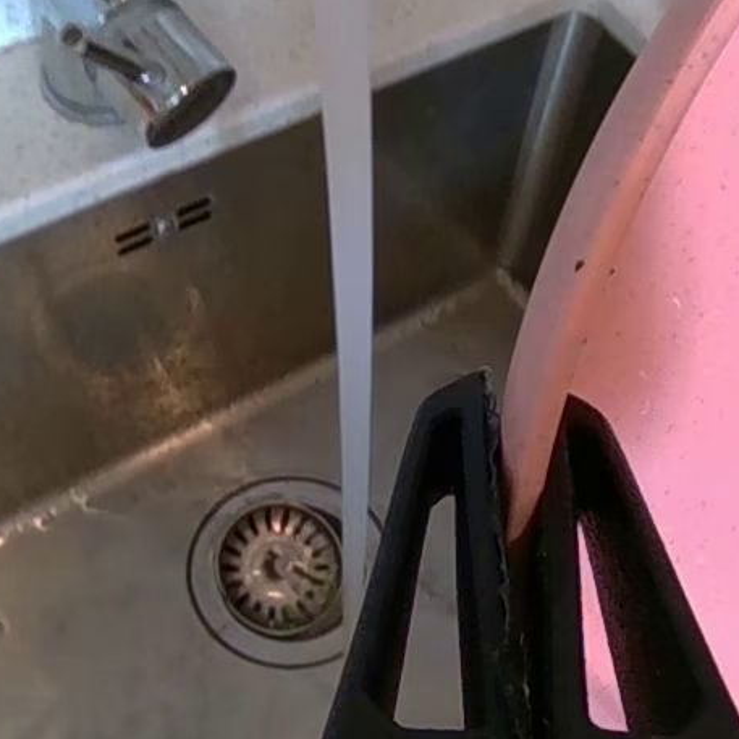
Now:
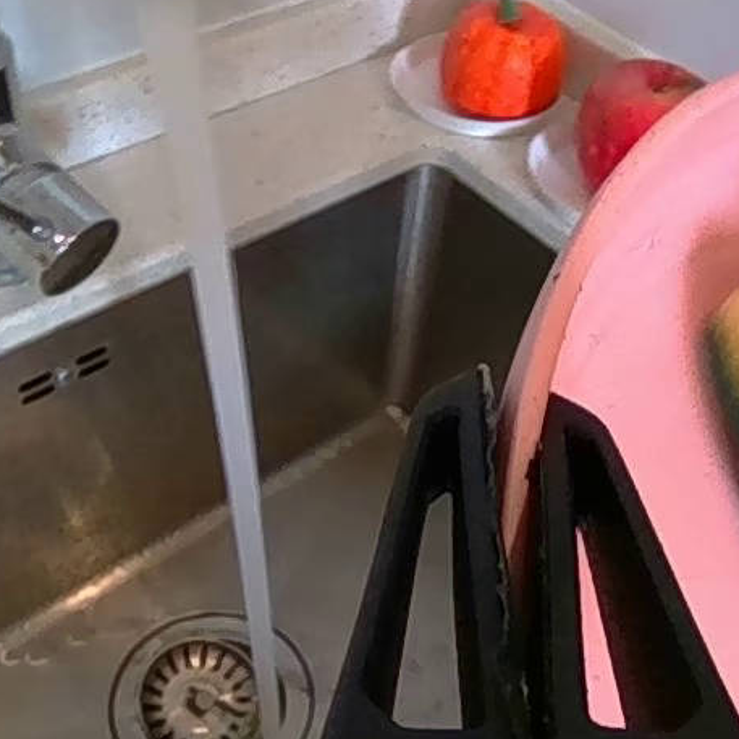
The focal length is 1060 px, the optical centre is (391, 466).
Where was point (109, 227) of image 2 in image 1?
[224, 77]
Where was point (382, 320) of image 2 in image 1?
[503, 181]
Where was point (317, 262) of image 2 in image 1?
[443, 116]
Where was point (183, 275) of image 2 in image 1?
[302, 123]
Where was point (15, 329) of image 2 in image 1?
[115, 176]
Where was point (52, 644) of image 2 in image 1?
[134, 495]
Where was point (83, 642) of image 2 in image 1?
[164, 496]
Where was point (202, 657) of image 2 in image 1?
[284, 521]
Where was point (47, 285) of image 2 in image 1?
[152, 136]
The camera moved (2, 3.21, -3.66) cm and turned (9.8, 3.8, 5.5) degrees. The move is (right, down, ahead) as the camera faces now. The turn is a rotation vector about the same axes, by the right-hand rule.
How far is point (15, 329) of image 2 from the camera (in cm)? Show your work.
Match in image 1: (115, 176)
Lens distortion: small
Corrected for the turn = (115, 176) rotated by (-9.8, -3.8, -5.5) degrees = (30, 390)
Parallax in y = 390 - 329 = 61 px
Pixels from centre = 390 - 466 = -76 px
Depth = (focal length · move down - pixels from centre · move ahead) / parallax = (1060 · 3.21 - (-76) · (-3.66)) / 61 = (3402.6 - 278.16) / 61 = 3124.44 / 61 = 51.2 cm
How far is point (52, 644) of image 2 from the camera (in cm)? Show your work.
Match in image 1: (134, 495)
Lens distortion: small
Corrected for the turn = (134, 495) rotated by (-9.8, -3.8, -5.5) degrees = (65, 710)
Parallax in y = 710 - 644 = 66 px
Pixels from centre = 710 - 466 = 244 px
Depth = (focal length · move down - pixels from centre · move ahead) / parallax = (1060 · 3.21 - 244 · (-3.66)) / 66 = (3402.6 - (-893.04)) / 66 = 4295.64 / 66 = 65.1 cm
